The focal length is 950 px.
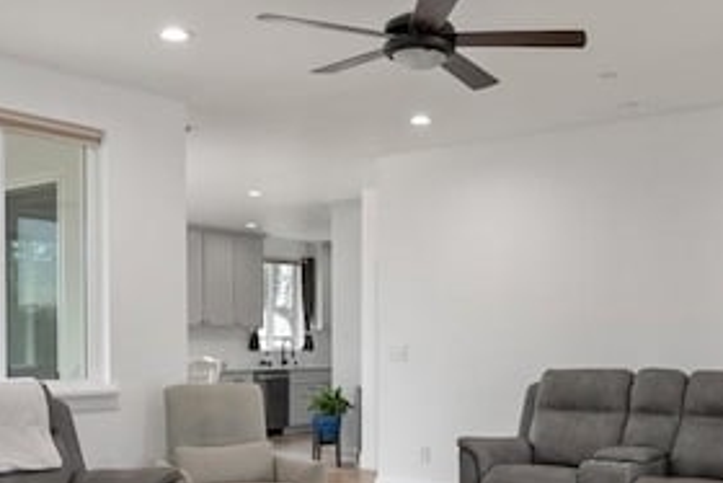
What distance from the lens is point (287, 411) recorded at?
1201 cm

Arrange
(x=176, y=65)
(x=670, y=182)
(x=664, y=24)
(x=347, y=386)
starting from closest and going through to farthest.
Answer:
1. (x=664, y=24)
2. (x=176, y=65)
3. (x=670, y=182)
4. (x=347, y=386)

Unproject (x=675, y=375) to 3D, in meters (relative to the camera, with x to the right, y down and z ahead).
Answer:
(1.89, 0.81, 5.54)

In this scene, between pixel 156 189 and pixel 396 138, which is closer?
pixel 156 189

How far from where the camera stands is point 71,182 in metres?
5.48

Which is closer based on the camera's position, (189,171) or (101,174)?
(101,174)

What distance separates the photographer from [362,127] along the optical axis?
652cm

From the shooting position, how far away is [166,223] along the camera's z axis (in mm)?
5701

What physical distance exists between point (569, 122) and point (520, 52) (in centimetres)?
165

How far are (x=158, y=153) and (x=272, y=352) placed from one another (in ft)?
23.5

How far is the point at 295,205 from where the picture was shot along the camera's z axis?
10029 millimetres

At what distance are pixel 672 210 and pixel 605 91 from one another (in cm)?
100

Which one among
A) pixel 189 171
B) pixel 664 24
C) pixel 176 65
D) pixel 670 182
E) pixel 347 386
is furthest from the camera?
pixel 347 386

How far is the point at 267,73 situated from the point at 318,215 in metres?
5.60

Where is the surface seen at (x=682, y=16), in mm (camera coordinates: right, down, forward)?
(1435, -995, 4212)

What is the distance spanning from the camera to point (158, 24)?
4.44 meters

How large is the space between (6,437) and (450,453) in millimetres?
3471

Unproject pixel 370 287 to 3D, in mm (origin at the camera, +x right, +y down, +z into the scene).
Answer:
(94, 423, 8463)

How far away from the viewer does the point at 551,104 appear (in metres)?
5.85

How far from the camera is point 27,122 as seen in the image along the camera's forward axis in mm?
5121

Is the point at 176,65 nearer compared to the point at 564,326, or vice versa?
the point at 176,65

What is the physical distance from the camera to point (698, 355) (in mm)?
5776

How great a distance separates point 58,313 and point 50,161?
0.84 meters
